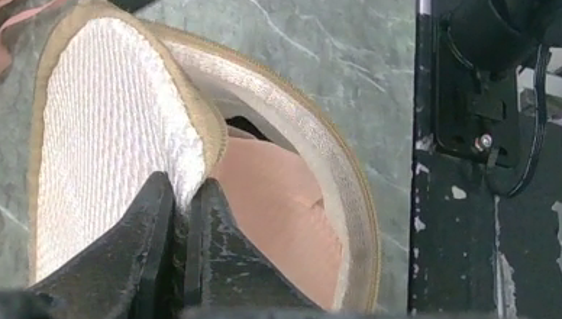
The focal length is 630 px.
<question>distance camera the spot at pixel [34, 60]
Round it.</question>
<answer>39 cm</answer>
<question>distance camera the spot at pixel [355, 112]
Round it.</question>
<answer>46 cm</answer>
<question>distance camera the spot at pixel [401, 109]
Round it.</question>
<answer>47 cm</answer>
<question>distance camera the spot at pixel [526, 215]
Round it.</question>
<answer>47 cm</answer>
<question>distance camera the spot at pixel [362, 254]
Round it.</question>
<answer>20 cm</answer>
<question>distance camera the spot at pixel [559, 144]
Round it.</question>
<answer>50 cm</answer>
